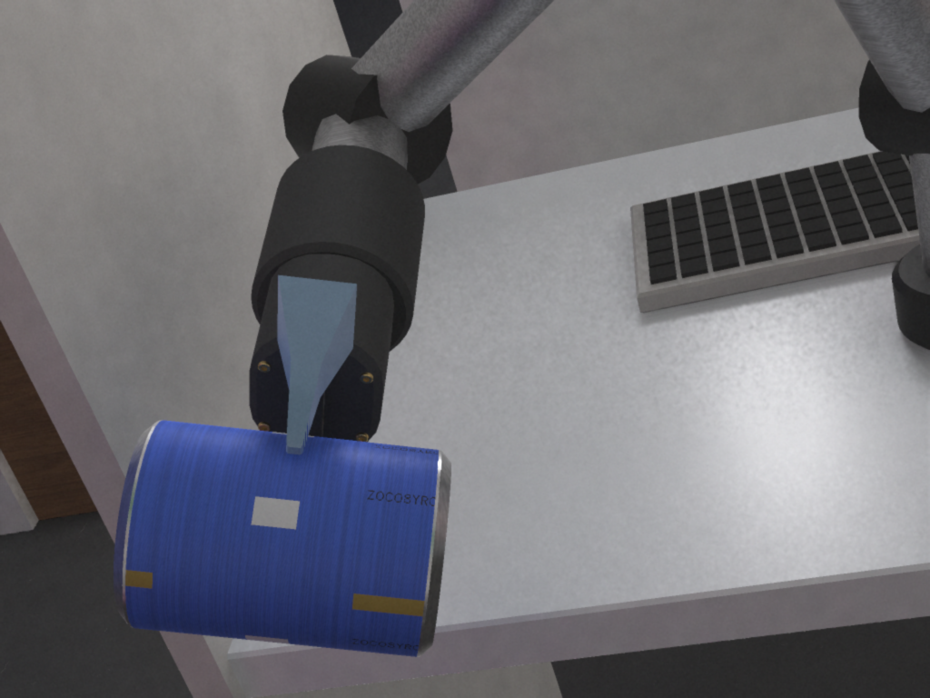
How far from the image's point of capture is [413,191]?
2.010 ft

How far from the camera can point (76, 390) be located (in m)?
0.565

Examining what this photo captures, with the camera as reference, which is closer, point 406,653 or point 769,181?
point 406,653

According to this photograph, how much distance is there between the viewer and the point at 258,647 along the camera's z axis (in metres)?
0.650

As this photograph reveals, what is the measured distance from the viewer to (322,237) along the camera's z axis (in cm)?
55.8

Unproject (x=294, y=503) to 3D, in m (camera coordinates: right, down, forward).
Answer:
(-0.057, 0.052, 0.454)

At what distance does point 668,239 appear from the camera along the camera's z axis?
859 millimetres

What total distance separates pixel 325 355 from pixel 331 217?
10.8cm

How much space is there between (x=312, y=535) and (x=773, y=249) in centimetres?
45.2

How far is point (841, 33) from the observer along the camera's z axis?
1257 millimetres

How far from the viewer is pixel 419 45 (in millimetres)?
625

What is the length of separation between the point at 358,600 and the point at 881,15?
35.0 cm

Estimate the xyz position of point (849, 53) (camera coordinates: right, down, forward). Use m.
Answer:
(0.360, -0.277, 1.265)

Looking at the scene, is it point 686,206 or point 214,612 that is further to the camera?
point 686,206

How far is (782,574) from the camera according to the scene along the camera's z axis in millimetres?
593

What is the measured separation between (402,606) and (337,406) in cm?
11.0

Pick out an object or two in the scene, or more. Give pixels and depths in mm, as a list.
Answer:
- can [282, 539]: 450 mm

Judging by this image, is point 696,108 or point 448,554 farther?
point 696,108
